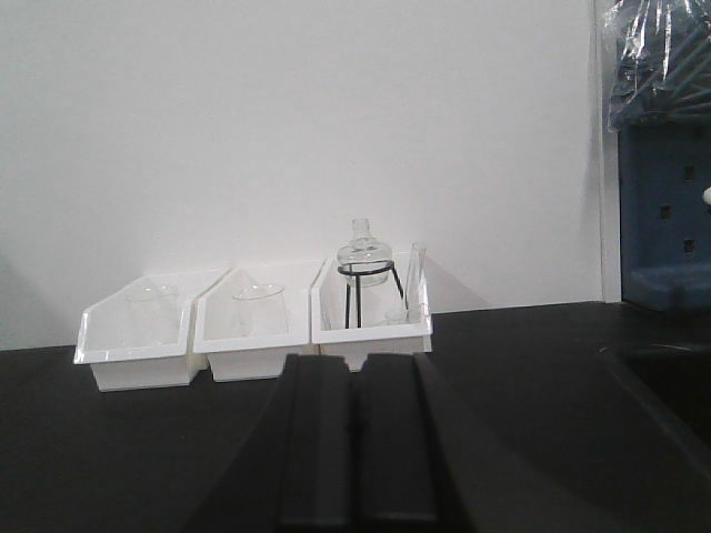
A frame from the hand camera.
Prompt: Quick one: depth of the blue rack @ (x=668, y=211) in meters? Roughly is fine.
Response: 0.82

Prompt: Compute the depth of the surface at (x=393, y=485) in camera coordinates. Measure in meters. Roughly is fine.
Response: 0.08

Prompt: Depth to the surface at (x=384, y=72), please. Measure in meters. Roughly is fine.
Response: 0.84

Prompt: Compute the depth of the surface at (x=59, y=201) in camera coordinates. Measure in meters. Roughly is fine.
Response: 0.92

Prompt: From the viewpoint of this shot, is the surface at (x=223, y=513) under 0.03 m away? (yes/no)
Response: No

